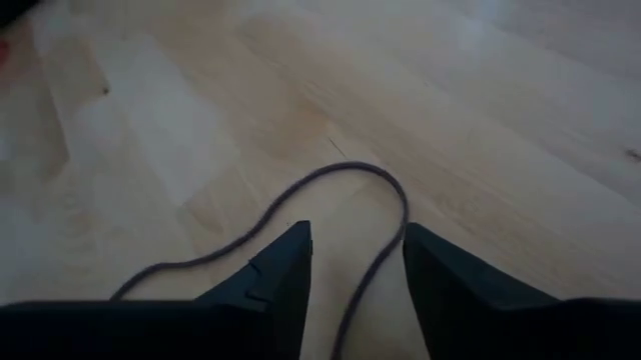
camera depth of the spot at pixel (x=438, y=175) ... 5.0 inches
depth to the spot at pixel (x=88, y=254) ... 6.3 inches
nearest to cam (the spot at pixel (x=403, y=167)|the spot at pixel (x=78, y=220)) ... the spot at pixel (x=403, y=167)
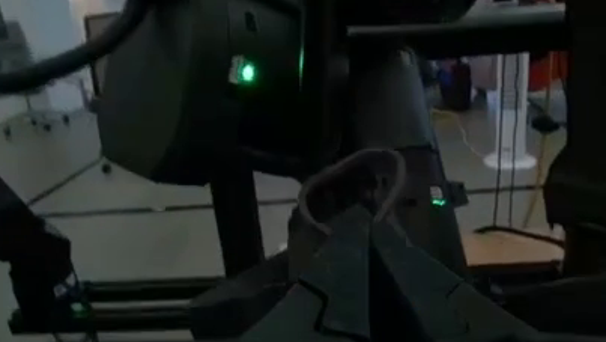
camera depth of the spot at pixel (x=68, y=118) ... 199.4 inches
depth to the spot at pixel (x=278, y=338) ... 2.3 inches
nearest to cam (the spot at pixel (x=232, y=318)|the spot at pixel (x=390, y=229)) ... the spot at pixel (x=390, y=229)
